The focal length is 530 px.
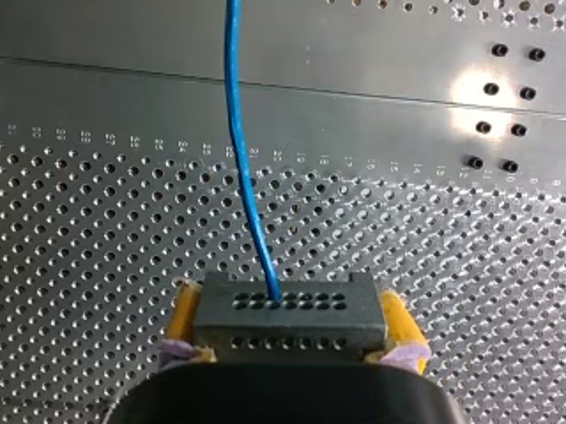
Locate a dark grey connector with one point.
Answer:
(287, 308)

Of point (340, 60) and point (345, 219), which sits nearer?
point (340, 60)

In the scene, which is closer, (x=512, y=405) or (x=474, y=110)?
(x=474, y=110)

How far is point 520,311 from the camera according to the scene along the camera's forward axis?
19.48 inches

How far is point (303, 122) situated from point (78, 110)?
18.3cm

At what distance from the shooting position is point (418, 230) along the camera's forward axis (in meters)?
0.472

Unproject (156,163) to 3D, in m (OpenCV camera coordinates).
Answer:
(-0.107, -0.041, 0.450)

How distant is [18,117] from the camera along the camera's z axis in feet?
1.439

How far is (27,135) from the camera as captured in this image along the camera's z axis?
0.443 meters

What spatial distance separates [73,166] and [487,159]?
0.348m

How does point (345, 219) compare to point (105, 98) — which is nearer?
point (105, 98)

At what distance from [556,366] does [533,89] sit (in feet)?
0.871

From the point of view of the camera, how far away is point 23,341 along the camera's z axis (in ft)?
1.630

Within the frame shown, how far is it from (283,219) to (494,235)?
0.186 metres

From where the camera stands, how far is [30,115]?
0.438 metres

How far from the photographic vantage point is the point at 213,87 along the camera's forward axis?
433 mm

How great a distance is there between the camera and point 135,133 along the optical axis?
1.454ft

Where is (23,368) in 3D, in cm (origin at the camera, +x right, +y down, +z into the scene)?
(-24.7, 15.0, 50.7)

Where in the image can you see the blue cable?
(246, 159)
